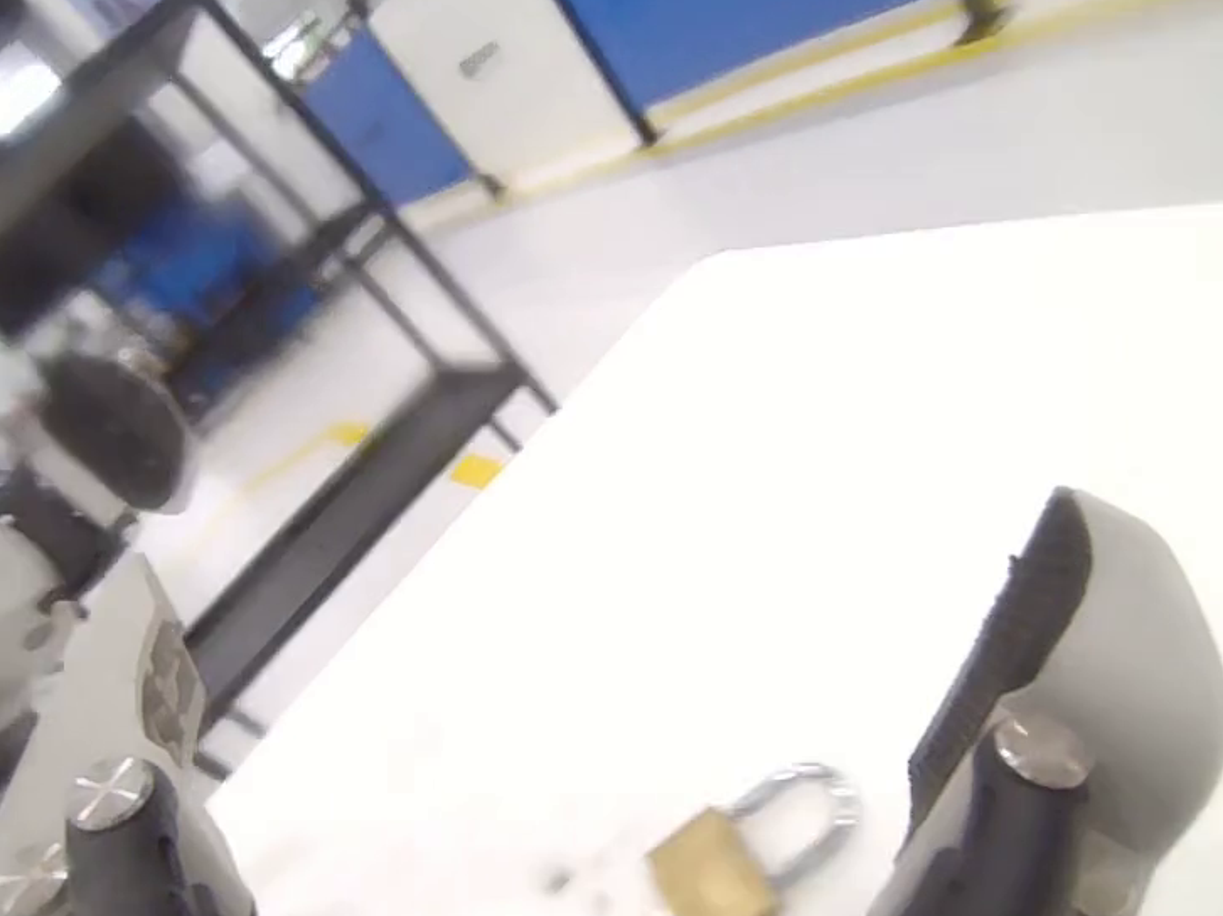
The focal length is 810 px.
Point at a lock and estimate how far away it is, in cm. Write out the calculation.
Pixel: (718, 893)
Opposite edges: (699, 812), (776, 910)
Apparent size = sqrt((776 - 699)^2 + (910 - 812)^2) = 125 px
Actual size: about 4.4 cm
Distance = focal length * actual size / apparent size = 810 * 4.4 / 125 = 28.5 cm
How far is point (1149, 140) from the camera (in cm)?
140.7
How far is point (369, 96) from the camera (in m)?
3.612
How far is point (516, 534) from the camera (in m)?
0.546
